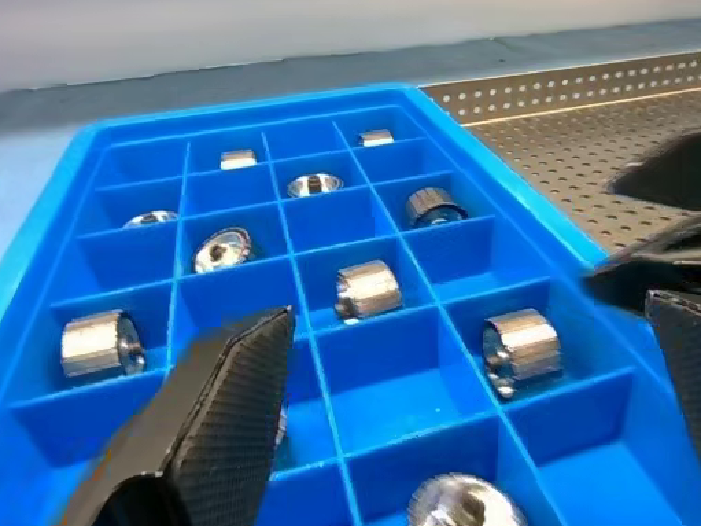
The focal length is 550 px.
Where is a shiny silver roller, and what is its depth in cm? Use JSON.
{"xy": [520, 342], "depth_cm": 20.4}
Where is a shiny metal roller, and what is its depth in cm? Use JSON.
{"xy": [99, 342], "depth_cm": 20.3}
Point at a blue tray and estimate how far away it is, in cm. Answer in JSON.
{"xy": [395, 409], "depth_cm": 21.1}
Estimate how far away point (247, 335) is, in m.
0.085
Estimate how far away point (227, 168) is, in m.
0.307
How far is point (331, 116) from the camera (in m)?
0.370
